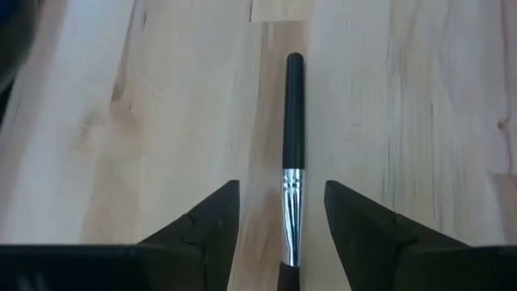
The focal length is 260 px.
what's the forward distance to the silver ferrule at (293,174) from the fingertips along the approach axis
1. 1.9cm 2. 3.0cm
2.
